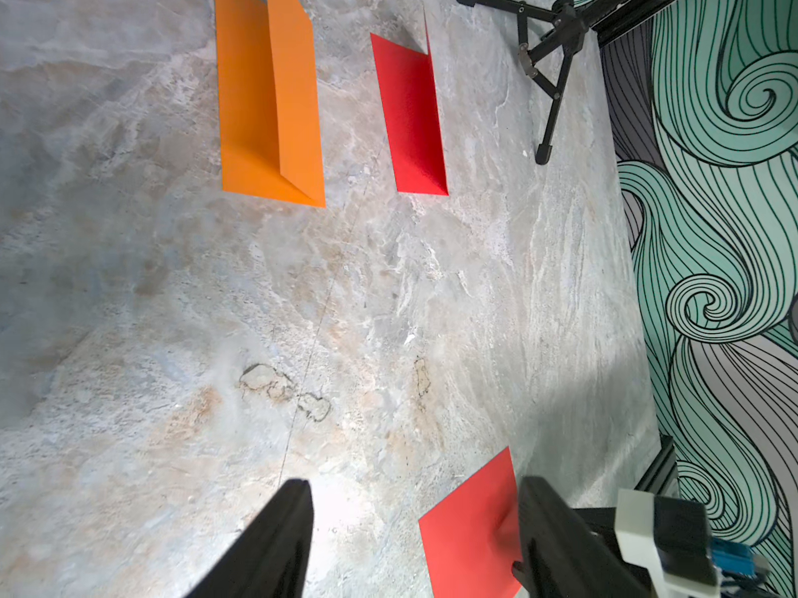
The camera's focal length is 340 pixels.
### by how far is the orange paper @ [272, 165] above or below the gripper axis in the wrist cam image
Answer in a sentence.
You need 2.6 inches up.

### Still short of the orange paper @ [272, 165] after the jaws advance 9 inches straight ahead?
No.

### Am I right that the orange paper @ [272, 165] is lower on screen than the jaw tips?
No.

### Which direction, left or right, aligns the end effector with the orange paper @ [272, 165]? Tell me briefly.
Left for the orange paper @ [272, 165].

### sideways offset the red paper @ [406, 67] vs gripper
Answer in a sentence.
It's 0.3 inches to the left.

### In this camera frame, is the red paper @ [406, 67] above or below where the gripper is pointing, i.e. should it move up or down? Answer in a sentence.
Shift up.

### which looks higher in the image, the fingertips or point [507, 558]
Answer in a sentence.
The fingertips are higher in the image.

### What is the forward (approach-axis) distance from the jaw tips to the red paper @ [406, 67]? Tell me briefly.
Approx. 11.0 inches.

